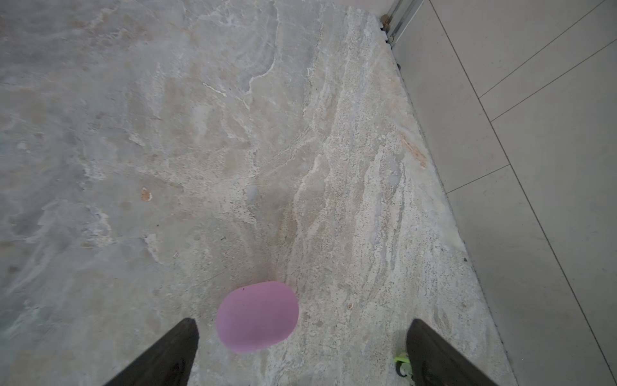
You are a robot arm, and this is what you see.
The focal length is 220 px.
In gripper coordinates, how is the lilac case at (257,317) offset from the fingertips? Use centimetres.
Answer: 3 cm left, 5 cm down, 4 cm forward
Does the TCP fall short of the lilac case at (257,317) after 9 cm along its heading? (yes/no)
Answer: no
